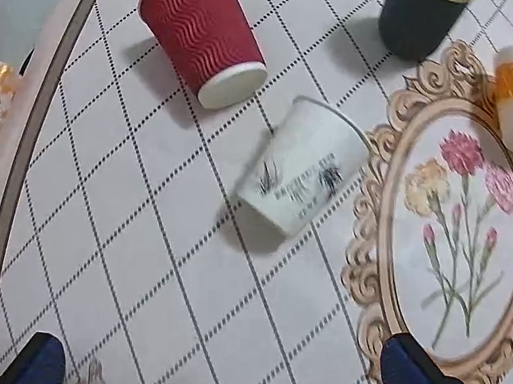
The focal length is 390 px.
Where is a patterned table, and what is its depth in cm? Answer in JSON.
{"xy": [193, 309], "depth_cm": 30.7}
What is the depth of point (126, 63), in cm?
35.5
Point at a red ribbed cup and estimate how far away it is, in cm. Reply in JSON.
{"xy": [202, 34], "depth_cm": 27.7}
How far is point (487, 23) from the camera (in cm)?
33.1
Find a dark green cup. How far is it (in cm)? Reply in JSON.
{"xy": [427, 1], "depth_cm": 24.1}
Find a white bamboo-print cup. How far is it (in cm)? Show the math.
Location: (299, 175)
Edge pixels: (266, 223), (342, 113)
Apparent span = √((342 - 266)² + (223 - 113)²) = 134 px
Physical span ≈ 9.3 cm
Depth = focal length · physical span / apparent span = 390 · 9.3 / 134 = 27.1 cm
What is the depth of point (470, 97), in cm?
31.8
